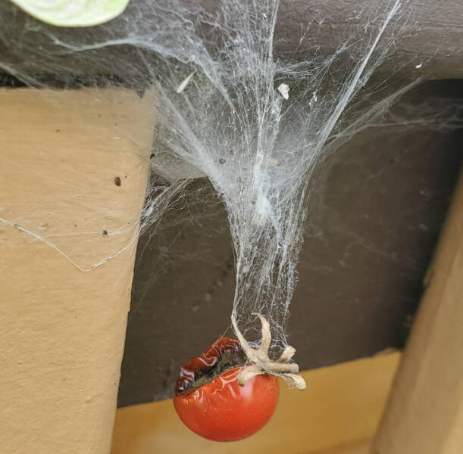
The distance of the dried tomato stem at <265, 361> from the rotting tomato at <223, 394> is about 13 millimeters.
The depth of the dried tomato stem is 181 millimeters.
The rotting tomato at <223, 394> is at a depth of 177 millimeters.
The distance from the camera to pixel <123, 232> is 175 millimeters.
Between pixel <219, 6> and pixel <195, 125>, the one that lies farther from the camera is pixel <195, 125>.
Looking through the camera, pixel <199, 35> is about 164 millimeters away.
